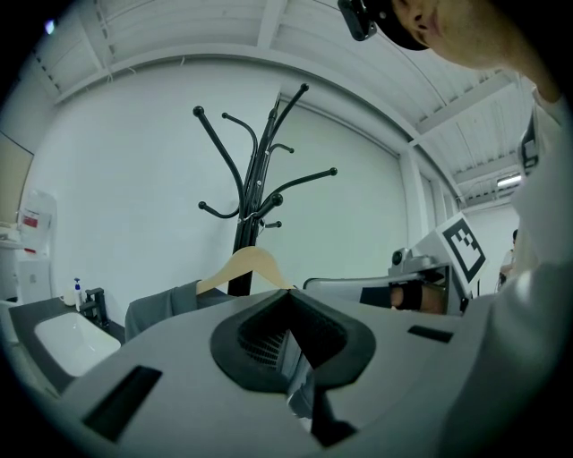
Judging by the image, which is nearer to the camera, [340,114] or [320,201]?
[320,201]

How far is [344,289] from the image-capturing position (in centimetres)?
9.1

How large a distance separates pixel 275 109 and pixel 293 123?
0.707m

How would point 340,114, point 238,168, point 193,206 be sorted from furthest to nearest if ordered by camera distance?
1. point 340,114
2. point 238,168
3. point 193,206

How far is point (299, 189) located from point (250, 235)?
634mm

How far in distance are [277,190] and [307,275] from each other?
2.014ft

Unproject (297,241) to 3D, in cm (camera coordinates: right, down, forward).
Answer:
(6.1, 8.4, 79.5)

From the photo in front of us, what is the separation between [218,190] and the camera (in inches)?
21.41

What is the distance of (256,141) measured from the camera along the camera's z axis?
13.56 inches

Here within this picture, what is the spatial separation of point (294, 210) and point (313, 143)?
0.590m

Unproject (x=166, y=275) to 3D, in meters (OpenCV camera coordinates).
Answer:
(-0.507, 0.203, 0.440)

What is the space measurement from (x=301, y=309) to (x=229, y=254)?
19.92 inches

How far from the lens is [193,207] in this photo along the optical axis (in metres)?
0.507

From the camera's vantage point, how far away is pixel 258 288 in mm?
694

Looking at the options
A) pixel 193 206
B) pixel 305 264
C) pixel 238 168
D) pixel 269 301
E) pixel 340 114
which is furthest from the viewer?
pixel 340 114

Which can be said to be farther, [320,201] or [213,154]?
[320,201]

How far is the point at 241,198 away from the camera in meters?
0.293

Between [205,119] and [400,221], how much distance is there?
163.1 cm

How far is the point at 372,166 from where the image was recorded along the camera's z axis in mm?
1118

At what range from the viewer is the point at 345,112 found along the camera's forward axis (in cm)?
99.6

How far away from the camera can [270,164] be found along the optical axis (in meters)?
0.824

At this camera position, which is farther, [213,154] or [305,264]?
[305,264]

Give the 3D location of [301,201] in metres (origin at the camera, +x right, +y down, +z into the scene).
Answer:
(0.087, -0.160, 0.840)
